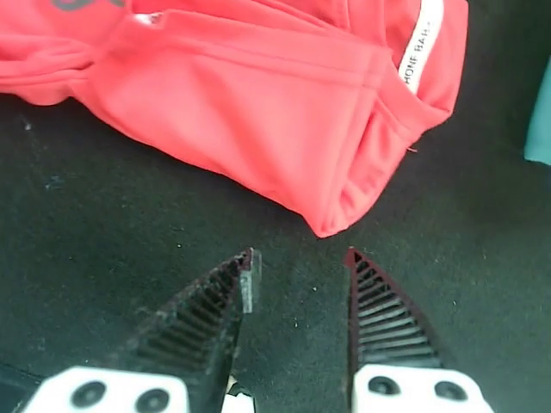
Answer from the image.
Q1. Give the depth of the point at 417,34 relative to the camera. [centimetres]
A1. 16.3 centimetres

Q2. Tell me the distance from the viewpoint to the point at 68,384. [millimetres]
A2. 73 millimetres

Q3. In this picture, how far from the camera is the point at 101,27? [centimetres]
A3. 17.0 centimetres

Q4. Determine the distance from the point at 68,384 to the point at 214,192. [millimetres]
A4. 144 millimetres

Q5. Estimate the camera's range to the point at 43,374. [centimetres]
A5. 24.9 centimetres

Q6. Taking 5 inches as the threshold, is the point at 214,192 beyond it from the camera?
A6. Yes

